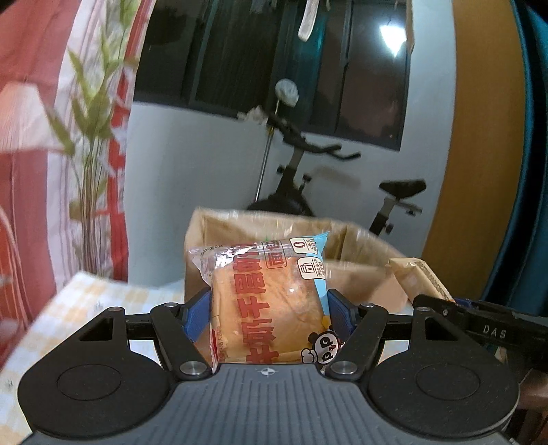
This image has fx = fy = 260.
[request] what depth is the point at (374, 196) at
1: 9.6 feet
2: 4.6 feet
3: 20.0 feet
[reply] 2
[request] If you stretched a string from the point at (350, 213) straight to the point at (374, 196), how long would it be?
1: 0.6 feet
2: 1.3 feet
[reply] 1
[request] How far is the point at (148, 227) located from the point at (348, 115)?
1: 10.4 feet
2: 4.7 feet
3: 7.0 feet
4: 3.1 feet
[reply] 2
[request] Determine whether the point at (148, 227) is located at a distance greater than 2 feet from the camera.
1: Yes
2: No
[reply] 1
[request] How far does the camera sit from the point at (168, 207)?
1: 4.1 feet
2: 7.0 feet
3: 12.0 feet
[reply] 1
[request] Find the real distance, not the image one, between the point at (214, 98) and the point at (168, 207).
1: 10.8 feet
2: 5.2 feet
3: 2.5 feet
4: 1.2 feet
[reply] 3
